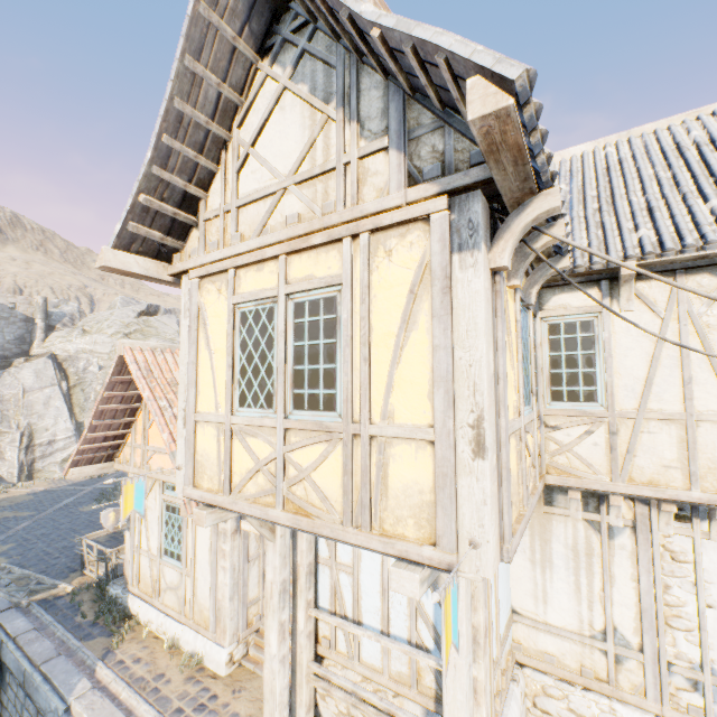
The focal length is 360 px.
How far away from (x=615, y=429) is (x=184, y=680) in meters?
8.53

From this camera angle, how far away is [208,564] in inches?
289

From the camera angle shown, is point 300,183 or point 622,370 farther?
point 622,370

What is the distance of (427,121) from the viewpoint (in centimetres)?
311

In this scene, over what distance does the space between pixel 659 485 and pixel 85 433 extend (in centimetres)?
1060

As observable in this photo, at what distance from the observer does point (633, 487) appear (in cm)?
463

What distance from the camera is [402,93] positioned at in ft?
10.5

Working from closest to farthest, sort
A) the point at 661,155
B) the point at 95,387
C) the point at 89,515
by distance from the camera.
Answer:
the point at 661,155 → the point at 89,515 → the point at 95,387

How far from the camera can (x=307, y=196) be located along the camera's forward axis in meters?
3.81

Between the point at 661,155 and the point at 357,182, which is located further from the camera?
the point at 661,155

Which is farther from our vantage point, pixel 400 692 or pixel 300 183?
pixel 400 692

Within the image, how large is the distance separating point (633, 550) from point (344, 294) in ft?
18.0

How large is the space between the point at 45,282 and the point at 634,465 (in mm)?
85584

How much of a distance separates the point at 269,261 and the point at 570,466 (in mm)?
4897

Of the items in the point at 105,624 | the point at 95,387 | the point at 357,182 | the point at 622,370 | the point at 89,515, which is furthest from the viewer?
the point at 95,387

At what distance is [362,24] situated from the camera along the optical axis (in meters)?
2.72

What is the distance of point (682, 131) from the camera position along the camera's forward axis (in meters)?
5.99

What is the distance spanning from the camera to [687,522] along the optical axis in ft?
15.8

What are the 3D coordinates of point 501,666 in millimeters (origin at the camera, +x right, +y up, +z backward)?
(2051, -4416, -5148)

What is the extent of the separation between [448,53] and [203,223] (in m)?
3.64

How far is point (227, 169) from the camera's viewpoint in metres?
4.57

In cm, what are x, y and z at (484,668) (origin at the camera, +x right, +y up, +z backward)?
(147, -362, -419)

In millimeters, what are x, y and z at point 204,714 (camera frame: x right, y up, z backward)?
(-2558, -5907, -5953)
